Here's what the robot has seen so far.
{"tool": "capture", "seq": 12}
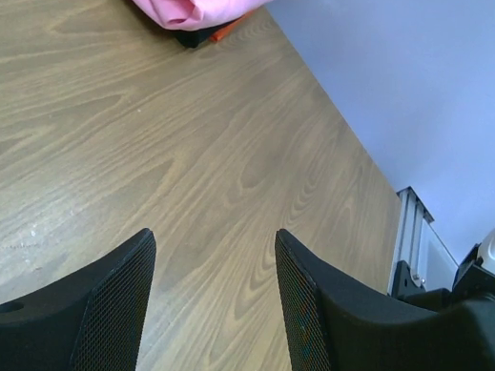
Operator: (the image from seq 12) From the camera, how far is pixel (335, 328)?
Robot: 68 mm
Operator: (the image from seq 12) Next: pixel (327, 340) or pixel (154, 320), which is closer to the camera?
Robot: pixel (327, 340)
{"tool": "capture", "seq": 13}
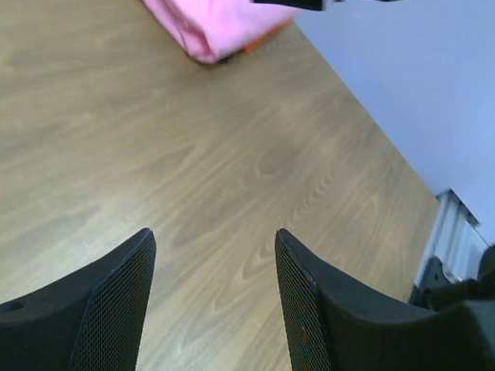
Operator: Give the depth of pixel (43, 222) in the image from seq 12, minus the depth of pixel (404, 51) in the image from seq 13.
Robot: -446 mm
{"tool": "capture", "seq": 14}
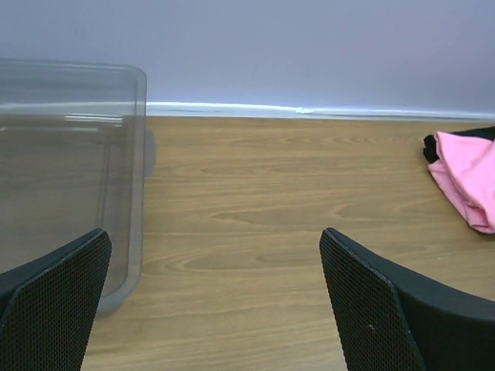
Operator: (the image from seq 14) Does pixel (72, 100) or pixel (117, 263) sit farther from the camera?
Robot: pixel (72, 100)
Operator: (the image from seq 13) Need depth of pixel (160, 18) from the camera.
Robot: 465 mm
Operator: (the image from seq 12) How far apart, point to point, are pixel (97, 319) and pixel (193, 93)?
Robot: 346 mm
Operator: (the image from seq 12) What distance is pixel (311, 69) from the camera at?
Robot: 704 mm
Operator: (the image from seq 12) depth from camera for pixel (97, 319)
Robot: 85 mm
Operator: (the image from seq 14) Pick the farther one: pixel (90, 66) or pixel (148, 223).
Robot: pixel (90, 66)
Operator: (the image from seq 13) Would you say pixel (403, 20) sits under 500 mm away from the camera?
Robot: no
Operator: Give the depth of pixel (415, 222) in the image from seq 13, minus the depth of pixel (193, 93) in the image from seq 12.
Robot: 225 mm
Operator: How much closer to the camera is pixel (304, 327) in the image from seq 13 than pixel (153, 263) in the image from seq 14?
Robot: 365 mm
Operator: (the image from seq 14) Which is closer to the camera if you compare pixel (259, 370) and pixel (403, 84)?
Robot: pixel (259, 370)
